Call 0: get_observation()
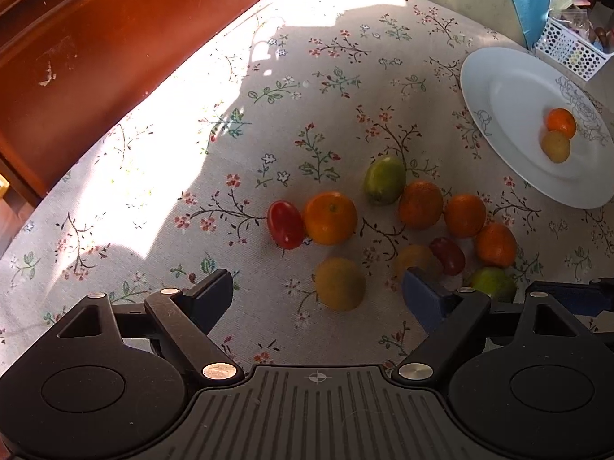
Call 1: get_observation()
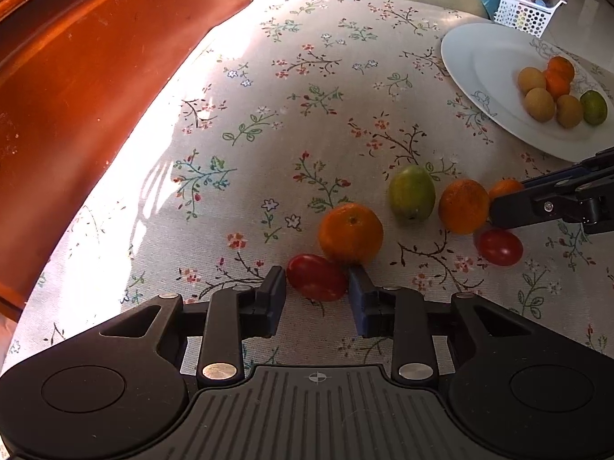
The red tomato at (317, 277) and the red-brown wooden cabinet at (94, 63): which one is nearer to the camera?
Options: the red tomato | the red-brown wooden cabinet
the red tomato

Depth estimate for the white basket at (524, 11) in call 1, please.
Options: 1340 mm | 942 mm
942 mm

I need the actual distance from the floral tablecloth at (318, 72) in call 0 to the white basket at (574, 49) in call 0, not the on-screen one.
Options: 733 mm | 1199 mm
1199 mm

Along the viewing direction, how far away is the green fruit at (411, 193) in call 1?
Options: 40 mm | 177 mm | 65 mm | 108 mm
177 mm

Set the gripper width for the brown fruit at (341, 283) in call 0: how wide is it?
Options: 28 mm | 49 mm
28 mm

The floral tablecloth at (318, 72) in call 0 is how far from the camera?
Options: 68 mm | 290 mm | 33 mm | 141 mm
290 mm

